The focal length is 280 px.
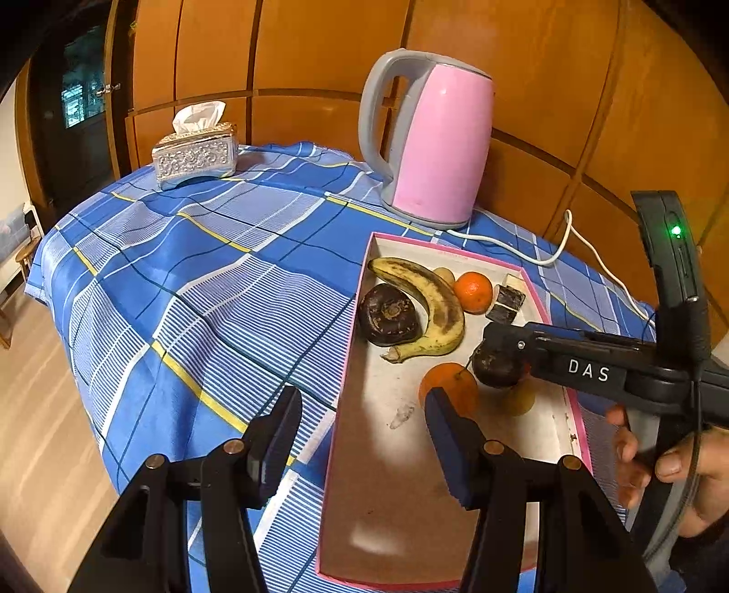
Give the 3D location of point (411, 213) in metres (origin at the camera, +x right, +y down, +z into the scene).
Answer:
(0.067, -0.142, 0.361)

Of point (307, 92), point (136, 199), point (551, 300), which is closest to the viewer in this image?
point (551, 300)

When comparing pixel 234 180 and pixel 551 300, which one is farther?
pixel 234 180

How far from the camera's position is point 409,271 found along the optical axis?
255 mm

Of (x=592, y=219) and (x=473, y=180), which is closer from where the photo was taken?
(x=473, y=180)

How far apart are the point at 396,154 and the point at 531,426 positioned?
344mm

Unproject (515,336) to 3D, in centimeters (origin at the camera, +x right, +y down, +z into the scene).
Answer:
(9.3, 1.1, 15.2)

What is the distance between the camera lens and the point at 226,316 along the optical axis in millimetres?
218

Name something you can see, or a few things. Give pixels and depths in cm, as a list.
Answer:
- silver tissue box (196, 157): 38.6 cm
- blue plaid cloth (192, 256): 25.6 cm

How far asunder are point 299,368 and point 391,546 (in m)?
0.136

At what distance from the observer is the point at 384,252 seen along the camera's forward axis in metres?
0.300

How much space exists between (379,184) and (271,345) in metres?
0.355

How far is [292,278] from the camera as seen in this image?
268 millimetres

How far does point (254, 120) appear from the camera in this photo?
0.552 meters

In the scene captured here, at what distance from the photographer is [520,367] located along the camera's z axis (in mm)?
188

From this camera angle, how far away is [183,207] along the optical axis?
0.336 metres

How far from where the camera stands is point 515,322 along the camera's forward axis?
26.7 cm

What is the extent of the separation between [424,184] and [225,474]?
14.31 inches
